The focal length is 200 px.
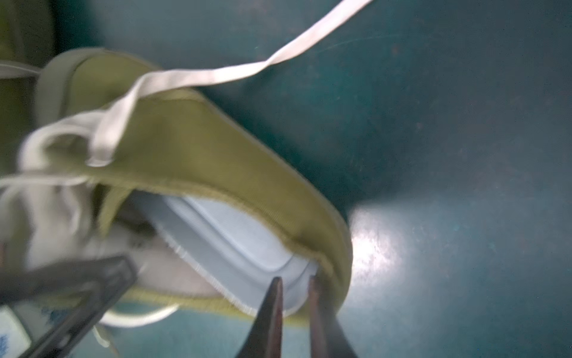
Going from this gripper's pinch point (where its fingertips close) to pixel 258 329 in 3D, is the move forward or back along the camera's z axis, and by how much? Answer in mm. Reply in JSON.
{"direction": "back", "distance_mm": 27}

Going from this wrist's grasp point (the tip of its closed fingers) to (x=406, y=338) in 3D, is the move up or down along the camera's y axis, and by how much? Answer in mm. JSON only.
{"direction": "down", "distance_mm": 62}

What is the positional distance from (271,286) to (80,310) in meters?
0.09

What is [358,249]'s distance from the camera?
15.0 cm

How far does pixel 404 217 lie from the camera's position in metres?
0.14

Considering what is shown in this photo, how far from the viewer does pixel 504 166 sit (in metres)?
0.12

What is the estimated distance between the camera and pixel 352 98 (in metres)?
0.14

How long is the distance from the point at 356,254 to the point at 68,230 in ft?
0.55

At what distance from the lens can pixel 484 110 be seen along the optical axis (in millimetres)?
119

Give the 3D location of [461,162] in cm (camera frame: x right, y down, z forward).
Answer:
(10.9, -0.8, 12.5)

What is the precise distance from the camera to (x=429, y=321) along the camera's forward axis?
14.4 cm

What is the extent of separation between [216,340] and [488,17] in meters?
0.31

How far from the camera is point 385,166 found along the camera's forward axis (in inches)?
5.40

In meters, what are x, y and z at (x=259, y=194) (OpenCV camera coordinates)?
(-0.015, 0.008, 0.103)

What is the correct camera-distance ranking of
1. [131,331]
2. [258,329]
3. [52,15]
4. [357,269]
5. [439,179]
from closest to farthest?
[258,329] → [439,179] → [357,269] → [52,15] → [131,331]

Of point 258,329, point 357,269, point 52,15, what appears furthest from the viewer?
point 52,15

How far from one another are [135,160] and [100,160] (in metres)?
0.01

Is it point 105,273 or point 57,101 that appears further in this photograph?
point 57,101

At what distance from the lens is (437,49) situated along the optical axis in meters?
0.12

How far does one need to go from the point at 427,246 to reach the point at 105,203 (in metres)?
0.19

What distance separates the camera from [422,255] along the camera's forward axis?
0.457 feet

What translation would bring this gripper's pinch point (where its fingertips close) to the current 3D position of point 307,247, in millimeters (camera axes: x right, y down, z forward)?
(5, -18, 6)

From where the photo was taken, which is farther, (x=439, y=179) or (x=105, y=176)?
(x=439, y=179)

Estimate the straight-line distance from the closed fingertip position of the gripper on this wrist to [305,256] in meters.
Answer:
0.02

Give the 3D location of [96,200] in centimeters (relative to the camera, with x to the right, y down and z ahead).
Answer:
(-9.7, 1.1, 10.1)

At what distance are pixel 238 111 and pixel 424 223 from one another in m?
0.15

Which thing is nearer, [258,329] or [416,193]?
[258,329]
